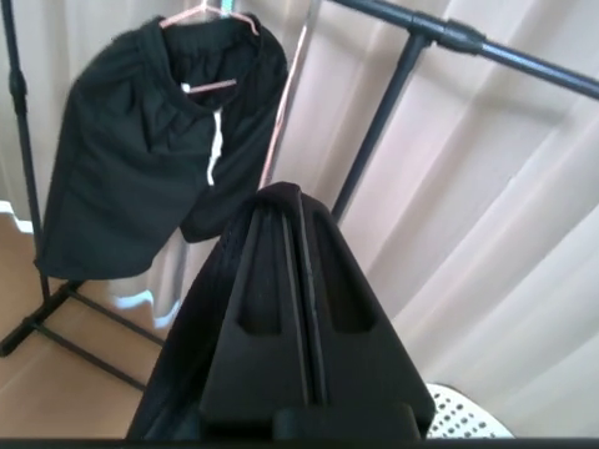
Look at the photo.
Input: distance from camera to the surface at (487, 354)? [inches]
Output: 42.5 inches.
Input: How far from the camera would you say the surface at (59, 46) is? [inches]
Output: 39.3 inches.
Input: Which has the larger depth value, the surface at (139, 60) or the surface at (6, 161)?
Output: The surface at (6, 161).
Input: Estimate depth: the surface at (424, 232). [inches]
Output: 36.9 inches.
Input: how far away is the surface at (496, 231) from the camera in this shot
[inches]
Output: 34.2 inches.
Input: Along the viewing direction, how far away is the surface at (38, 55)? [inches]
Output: 40.7 inches.
